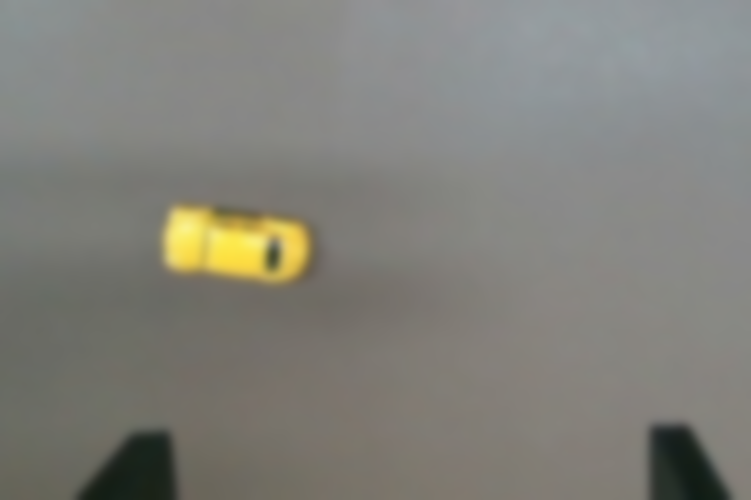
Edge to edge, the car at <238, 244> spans 4.5 centimetres.
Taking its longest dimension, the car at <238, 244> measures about 10.5 centimetres.
